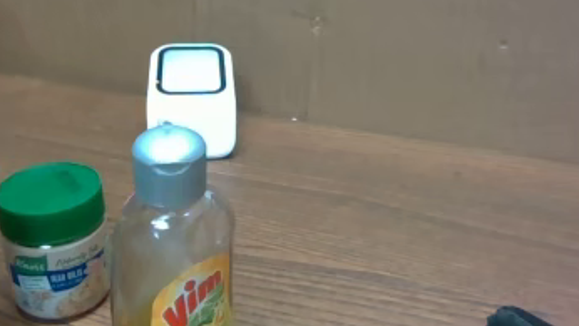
Which lies at a shorter distance from the camera: the scanner at column 193, row 94 or the spot at pixel column 112, row 79? the scanner at column 193, row 94
quick q: the spot at pixel column 290, row 96 farther from cam than the spot at pixel column 191, row 315? True or false? true
Looking at this photo, what's the depth of the spot at pixel column 286, row 122? 65.5 centimeters
Tell me the distance from the viewpoint to the spot at pixel column 196, row 159. 21.7 centimeters
